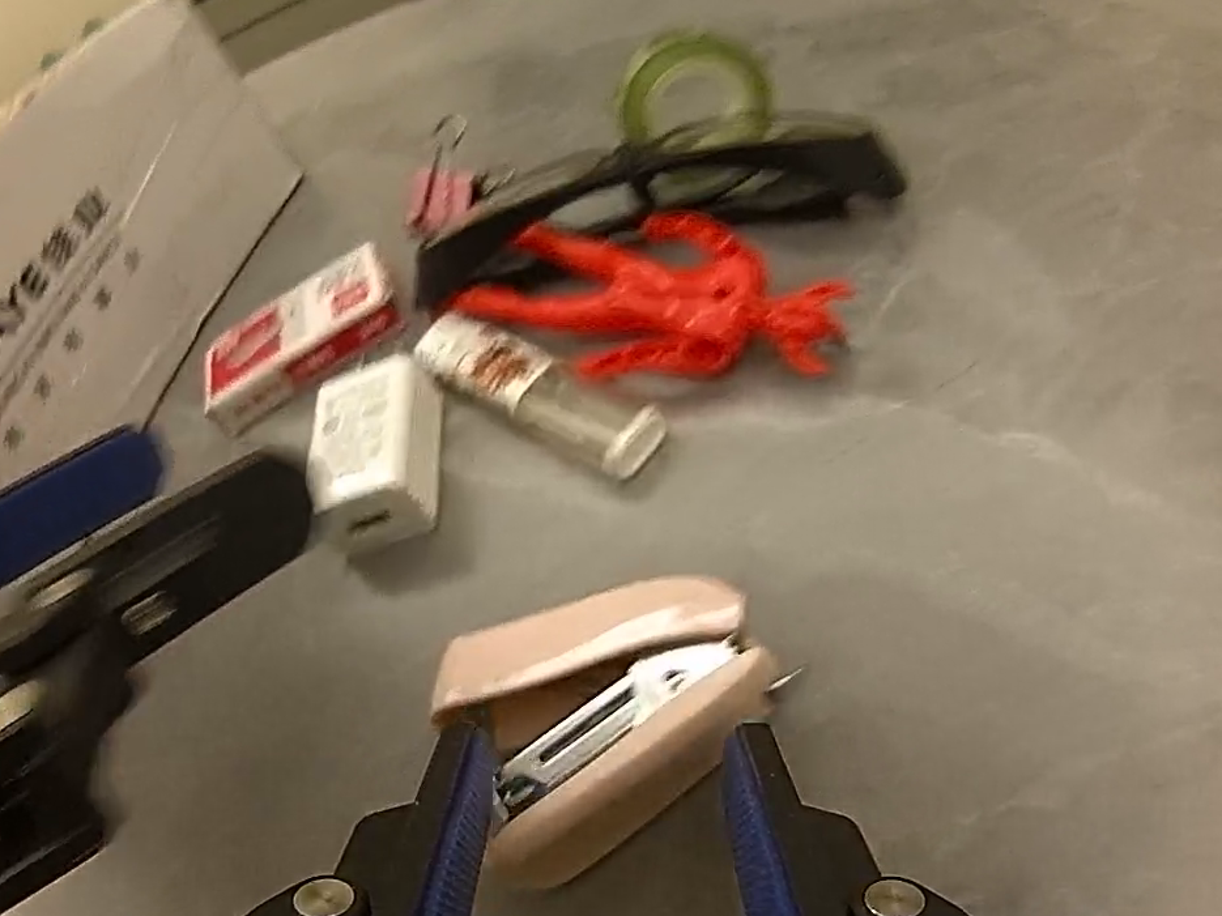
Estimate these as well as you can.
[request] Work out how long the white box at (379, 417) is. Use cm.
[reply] I'd say 4.8 cm.
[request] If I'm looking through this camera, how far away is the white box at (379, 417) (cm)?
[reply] About 19.1 cm from the camera.
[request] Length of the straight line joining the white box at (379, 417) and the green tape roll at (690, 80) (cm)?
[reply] Estimated: 13.8 cm.
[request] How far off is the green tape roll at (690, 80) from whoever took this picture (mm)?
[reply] Somewhere near 215 mm.
